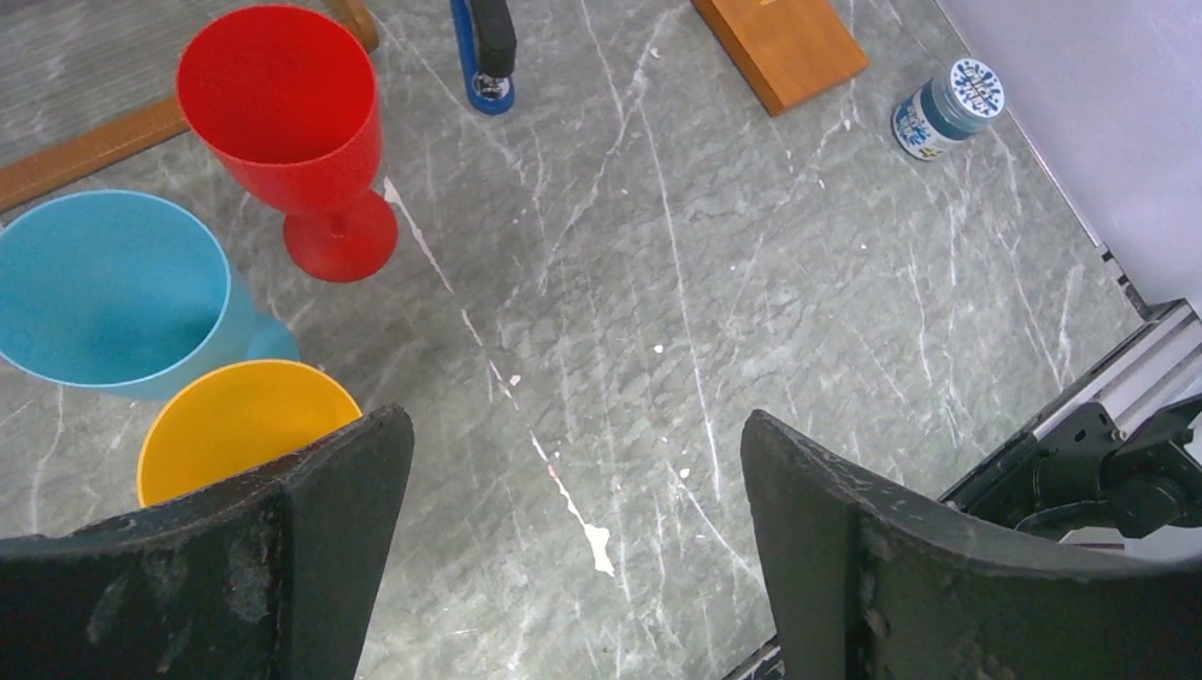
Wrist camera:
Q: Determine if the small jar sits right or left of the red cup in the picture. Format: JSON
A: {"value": "right"}
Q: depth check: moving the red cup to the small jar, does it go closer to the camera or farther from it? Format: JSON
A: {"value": "farther"}
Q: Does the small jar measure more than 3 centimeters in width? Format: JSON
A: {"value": true}
